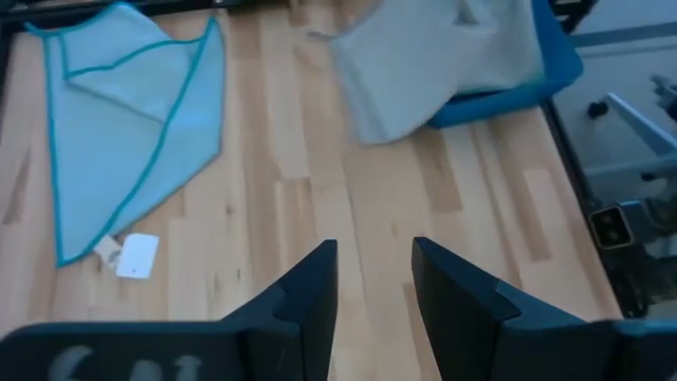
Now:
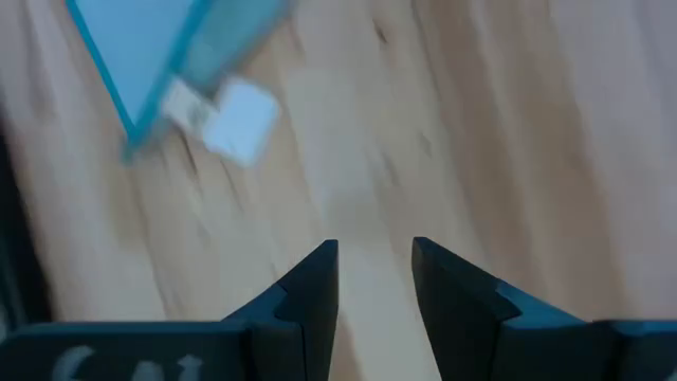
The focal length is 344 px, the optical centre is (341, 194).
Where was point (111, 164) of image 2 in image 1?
[44, 266]
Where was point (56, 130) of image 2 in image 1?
[13, 240]
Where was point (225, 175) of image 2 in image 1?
[119, 280]
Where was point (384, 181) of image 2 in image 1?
[213, 294]
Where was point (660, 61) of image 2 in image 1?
[361, 244]
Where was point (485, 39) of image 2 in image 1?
[279, 221]
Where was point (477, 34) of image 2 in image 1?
[276, 218]
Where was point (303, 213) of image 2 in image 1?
[161, 309]
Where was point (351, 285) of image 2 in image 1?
hidden
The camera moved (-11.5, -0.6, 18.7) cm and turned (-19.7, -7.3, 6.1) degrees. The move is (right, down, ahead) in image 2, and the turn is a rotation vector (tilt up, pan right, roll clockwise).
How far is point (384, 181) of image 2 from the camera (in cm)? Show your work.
Same point in image 1: (213, 294)
Lens distortion: small
Without the rotation = (213, 294) rotated by (19.7, 7.3, -6.1) degrees = (270, 181)
Shift in x = 270 - 384 = -114 px
Pixels from centre = 270 - 341 = -71 px
Depth = (focal length · move right - pixels from centre · move ahead) / shift = (344 · (-11.5) - (-71) · 18.7) / (-114) = (-3956 - (-1327.7)) / (-114) = -2628.3 / (-114) = 23.1 cm
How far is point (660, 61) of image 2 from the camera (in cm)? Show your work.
Same point in image 1: (361, 244)
Lens distortion: small
Without the rotation = (361, 244) rotated by (19.7, 7.3, -6.1) degrees = (405, 119)
Shift in x = 405 - 660 = -255 px
Pixels from centre = 405 - 341 = 64 px
Depth = (focal length · move right - pixels from centre · move ahead) / shift = (344 · (-11.5) - 64 · 18.7) / (-255) = (-3956 - 1196.8) / (-255) = -5152.8 / (-255) = 20.2 cm
